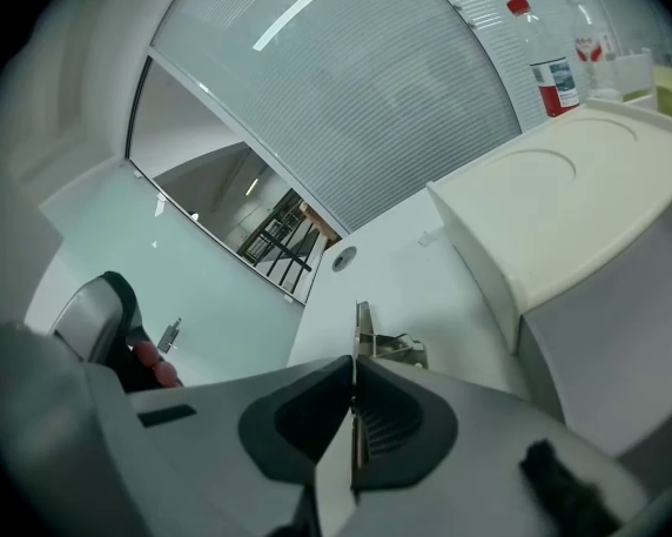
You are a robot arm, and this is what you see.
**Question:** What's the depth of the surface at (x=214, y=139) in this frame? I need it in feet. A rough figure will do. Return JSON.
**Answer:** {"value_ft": 6}

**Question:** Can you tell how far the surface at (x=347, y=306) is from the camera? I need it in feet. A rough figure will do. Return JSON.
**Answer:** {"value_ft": 1}

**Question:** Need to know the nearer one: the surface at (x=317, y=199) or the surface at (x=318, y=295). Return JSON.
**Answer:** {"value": "surface at (x=318, y=295)"}

